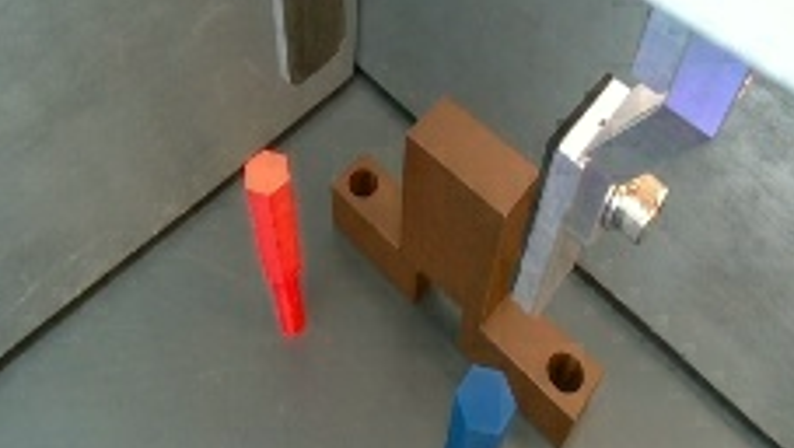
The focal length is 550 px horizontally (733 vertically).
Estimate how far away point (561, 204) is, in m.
0.12
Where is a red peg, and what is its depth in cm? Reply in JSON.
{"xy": [267, 190], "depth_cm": 25.3}
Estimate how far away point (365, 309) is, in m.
0.34
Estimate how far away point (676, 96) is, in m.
0.09
